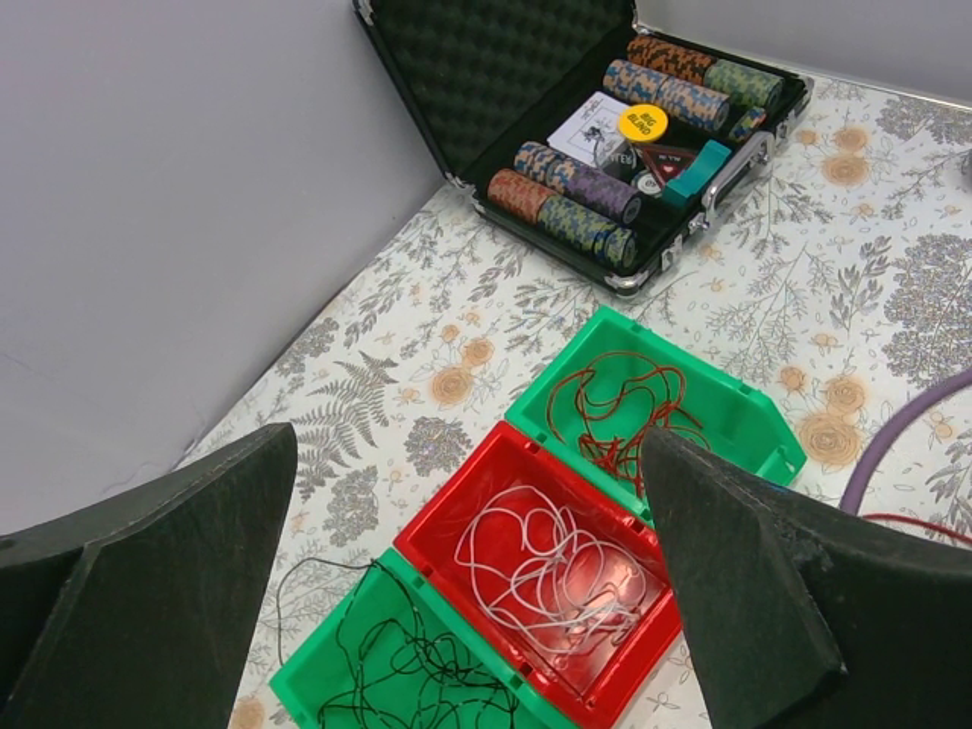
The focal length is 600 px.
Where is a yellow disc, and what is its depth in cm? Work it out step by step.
Pixel: (643, 125)
Edge pixels: (618, 124), (667, 124)
Span in the image = 667 - 618 = 49 px
Real span ≈ 4.9 cm
Depth = focal length × real span / span in the image = 600 × 4.9 / 49 = 60.0 cm
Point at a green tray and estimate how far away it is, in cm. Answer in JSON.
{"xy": [744, 426], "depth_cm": 43.4}
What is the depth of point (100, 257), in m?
0.445
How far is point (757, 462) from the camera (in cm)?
45.4
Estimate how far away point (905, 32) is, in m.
0.583
